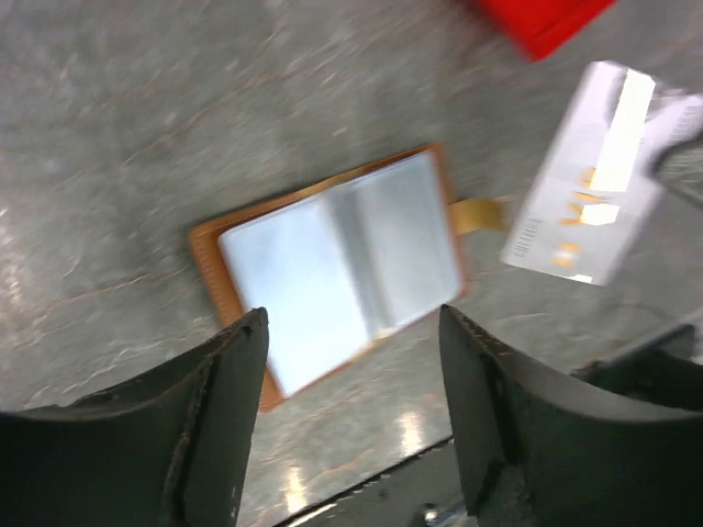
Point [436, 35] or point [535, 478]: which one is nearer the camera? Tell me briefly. Point [535, 478], I think.
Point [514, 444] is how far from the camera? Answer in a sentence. Its depth is about 8.1 cm.
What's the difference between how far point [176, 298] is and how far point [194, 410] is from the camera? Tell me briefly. Roughly 12.2 cm.
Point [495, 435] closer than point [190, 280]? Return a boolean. true
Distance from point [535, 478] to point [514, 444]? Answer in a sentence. The distance is about 1.0 cm.
